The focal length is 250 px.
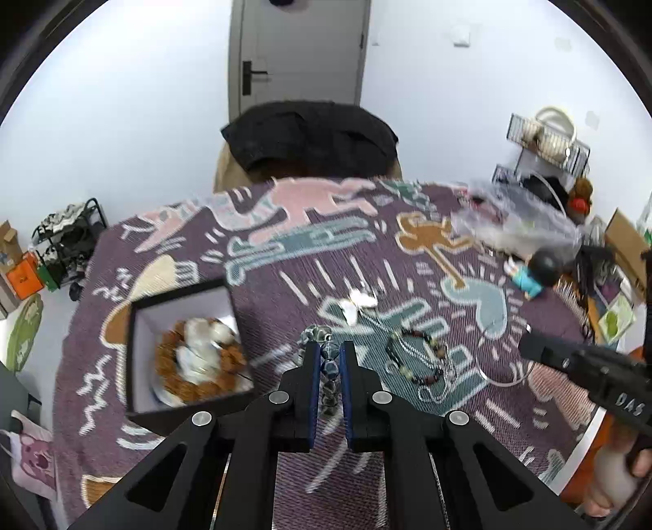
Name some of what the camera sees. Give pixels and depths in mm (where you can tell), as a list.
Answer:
- butterfly pendant (359,301): 270 mm
- black garment (310,138): 579 mm
- grey-blue beaded bracelet (329,369)
- open black box (139,355): 168 mm
- patterned purple cloth (334,252): 347 mm
- ball chain (420,357)

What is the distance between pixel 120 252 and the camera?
1.020 ft

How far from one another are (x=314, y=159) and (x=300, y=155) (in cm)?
4.2

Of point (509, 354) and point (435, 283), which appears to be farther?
point (435, 283)

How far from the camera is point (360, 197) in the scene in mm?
470

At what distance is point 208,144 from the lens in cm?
127.8

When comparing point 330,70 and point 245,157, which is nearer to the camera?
point 245,157

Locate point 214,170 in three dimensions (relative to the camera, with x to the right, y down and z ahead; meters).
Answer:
(-0.751, -0.749, 1.423)

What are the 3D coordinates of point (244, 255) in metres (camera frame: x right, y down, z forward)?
(-0.115, -0.039, 0.329)

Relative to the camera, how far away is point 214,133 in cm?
124.3

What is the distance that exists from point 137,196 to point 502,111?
6.745ft

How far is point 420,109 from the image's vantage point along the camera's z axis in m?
0.997

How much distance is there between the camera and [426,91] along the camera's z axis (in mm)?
907

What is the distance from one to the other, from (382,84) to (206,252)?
5.044 feet

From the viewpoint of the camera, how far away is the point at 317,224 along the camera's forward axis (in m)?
0.394

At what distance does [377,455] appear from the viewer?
16.8cm

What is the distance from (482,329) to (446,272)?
10.4 centimetres

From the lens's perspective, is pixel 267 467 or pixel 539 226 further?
pixel 539 226
